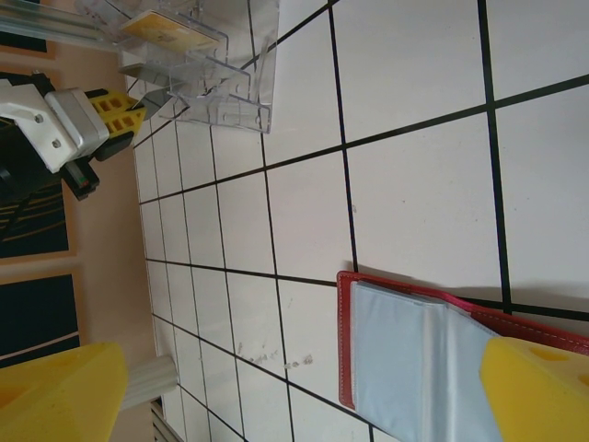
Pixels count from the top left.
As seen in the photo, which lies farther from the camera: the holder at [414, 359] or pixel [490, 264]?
Farther: the holder at [414, 359]

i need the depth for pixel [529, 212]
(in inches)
The camera is 6.7 in from pixel [529, 212].

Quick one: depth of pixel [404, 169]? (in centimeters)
Roughly 22.0 cm from the viewpoint.

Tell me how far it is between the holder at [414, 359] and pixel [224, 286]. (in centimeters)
25.7 cm or so.

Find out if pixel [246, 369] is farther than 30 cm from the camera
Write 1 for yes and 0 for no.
1

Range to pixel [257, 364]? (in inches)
About 15.0 in.

